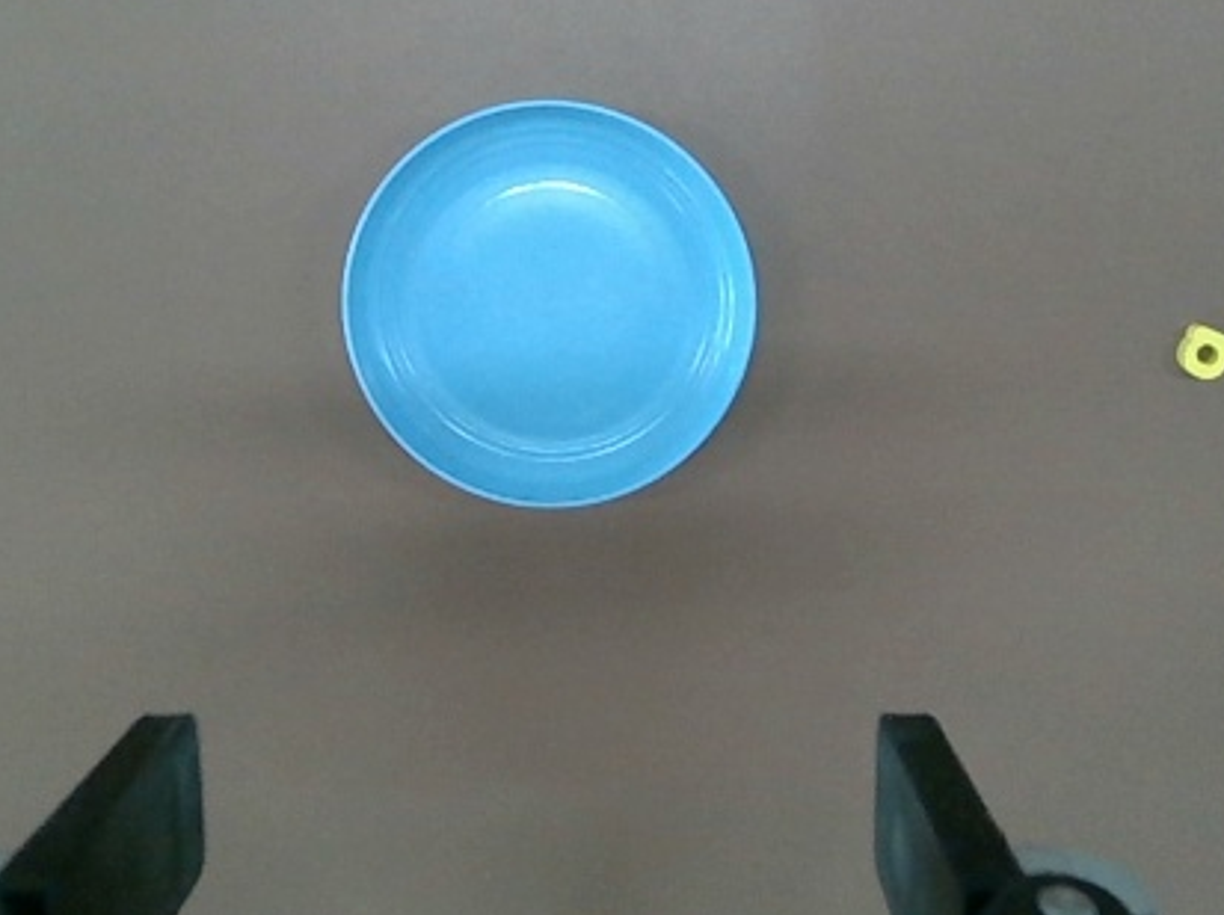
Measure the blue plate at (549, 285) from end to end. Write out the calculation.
Physical size ≈ 19.7 cm
Edges: (342, 303), (754, 303)
Apparent size = 754 - 342 = 412 px
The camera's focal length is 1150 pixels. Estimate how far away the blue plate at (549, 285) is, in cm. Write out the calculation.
Depth = focal length × physical size / apparent size = 1150 × 19.7 / 412 = 55.0 cm
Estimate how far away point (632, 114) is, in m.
0.563
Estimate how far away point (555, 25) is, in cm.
55.6
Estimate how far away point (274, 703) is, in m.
0.602
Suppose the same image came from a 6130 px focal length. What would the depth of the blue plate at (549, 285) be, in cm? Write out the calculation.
Depth = focal length × physical size / apparent size = 6130 × 19.7 / 412 = 293.1 cm
